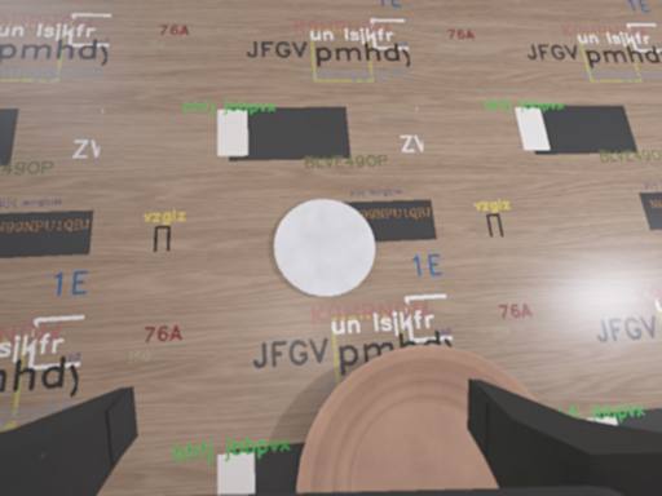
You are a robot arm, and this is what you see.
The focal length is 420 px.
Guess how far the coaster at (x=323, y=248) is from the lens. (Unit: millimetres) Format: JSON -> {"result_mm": 375}
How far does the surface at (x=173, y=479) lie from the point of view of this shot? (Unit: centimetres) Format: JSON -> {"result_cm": 31.6}
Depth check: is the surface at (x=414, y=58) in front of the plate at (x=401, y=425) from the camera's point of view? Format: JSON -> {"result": false}
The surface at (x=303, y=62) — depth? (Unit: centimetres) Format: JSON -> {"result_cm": 43.4}
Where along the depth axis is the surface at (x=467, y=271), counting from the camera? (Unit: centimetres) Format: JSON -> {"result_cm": 38.6}
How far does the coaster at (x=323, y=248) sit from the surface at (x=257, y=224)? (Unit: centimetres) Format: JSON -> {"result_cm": 6.5}
